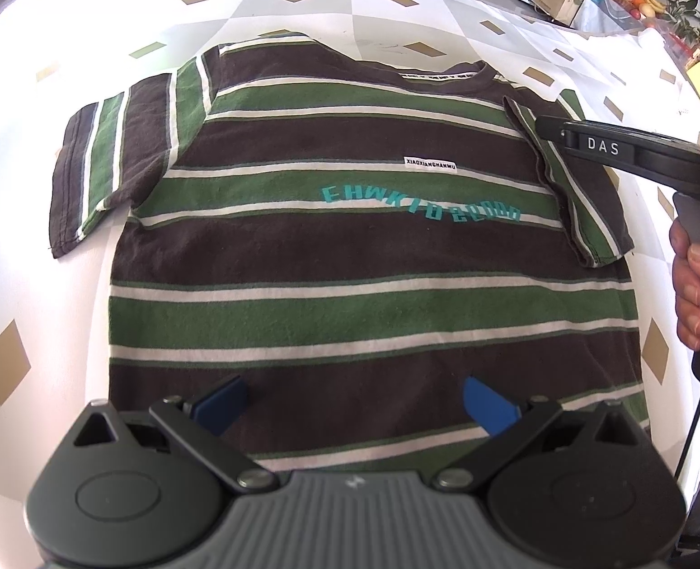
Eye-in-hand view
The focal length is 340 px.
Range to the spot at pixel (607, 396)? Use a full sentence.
From where the picture was taken, the spot at pixel (607, 396) is about 16.8 centimetres away.
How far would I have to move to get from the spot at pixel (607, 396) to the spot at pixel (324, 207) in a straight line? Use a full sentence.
Taking depth into account, the spot at pixel (607, 396) and the spot at pixel (324, 207) are 22.3 centimetres apart.
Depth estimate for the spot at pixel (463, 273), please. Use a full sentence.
The range from the camera to the spot at pixel (463, 273) is 18.6 centimetres.
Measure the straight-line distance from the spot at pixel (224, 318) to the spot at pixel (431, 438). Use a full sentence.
From the spot at pixel (224, 318) to the spot at pixel (431, 438) it is 11.9 centimetres.
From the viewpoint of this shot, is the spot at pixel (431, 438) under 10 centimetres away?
No
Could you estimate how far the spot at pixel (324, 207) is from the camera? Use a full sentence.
In camera coordinates, the spot at pixel (324, 207) has a depth of 19.2 centimetres.
